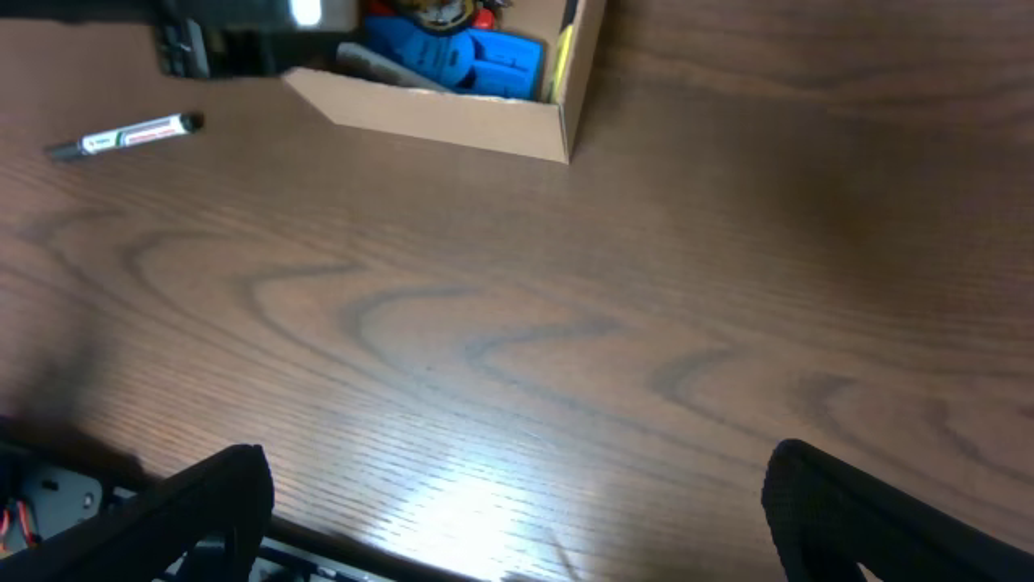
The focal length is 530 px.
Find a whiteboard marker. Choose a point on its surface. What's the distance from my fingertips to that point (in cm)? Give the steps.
Where the fingertips would meet: pixel (511, 481), depth ≈ 9.5 cm
Whiteboard marker: pixel (181, 123), depth ≈ 42.2 cm
Ahead = object depth − fingertip depth = 42.2 − 9.5 = 32.7 cm
Right of the fingertips ≈ -26.8 cm
Down from the fingertips ≈ -16.9 cm
Straight-line distance = √(ahead² + right² + down²) = √(32.7² + (-26.8)² + (-16.9)²) = 45.5 cm
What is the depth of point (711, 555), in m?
0.347
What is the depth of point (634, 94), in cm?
38.7
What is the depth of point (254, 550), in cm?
9.3
